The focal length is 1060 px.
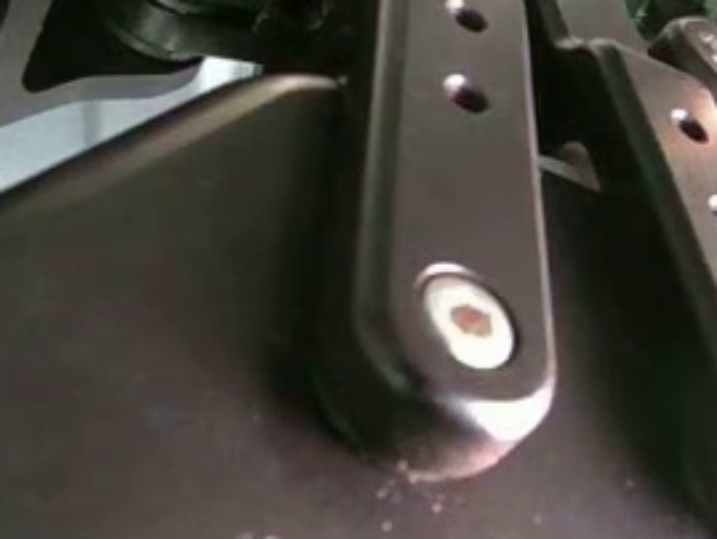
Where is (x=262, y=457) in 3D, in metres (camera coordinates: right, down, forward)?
(-0.007, 0.014, 0.077)

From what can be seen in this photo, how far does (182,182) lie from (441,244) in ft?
0.08

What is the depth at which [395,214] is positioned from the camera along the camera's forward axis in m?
0.09

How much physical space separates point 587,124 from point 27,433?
7.8 cm

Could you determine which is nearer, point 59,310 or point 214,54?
point 59,310

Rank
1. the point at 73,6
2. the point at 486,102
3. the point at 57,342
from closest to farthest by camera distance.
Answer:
the point at 57,342, the point at 486,102, the point at 73,6

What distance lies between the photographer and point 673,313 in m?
0.10

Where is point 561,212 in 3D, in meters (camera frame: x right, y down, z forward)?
(0.022, -0.006, 0.113)

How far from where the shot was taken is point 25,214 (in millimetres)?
84

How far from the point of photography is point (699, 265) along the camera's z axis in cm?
10.1

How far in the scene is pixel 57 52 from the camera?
134 millimetres

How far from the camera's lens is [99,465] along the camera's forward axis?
7.2 centimetres

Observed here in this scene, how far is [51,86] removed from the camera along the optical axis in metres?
0.13

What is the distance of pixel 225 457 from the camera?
0.250 ft

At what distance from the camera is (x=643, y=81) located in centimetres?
12.2

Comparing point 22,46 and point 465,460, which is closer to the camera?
point 465,460

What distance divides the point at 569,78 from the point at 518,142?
1.23 inches

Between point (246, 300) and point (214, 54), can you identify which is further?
point (214, 54)

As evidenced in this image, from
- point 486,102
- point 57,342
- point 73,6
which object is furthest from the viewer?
point 73,6

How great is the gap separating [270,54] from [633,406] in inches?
2.82

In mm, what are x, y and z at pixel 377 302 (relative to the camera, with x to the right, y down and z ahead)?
(1, 3, 81)
